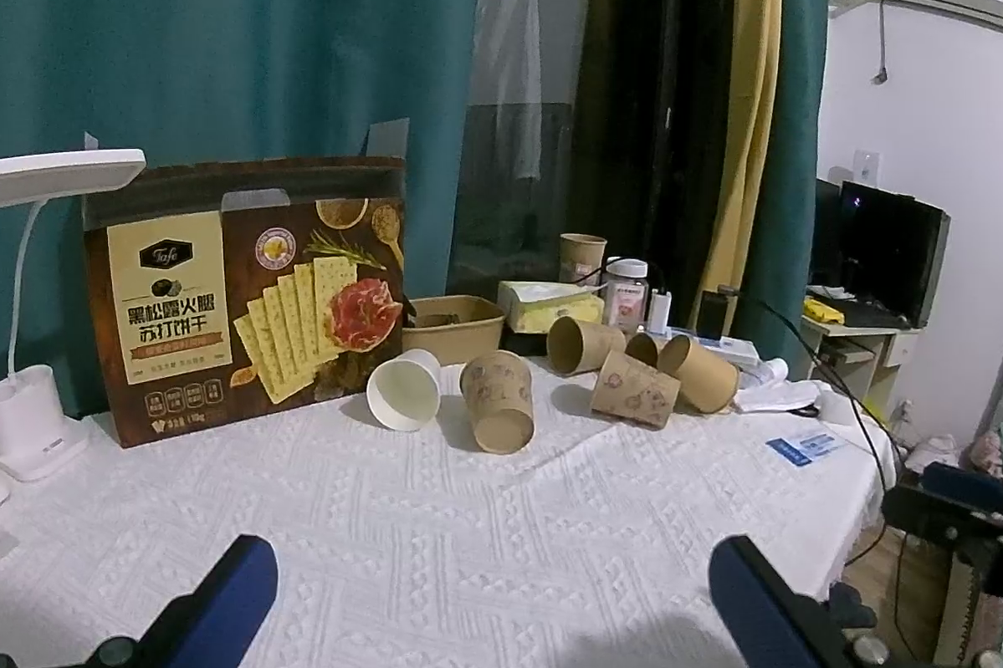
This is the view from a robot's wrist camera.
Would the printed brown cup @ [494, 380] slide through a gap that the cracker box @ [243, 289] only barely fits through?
Yes.
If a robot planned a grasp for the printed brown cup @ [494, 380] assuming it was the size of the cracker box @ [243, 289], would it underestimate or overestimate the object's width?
Overestimate.
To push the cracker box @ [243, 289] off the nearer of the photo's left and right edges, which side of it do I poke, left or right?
Right.
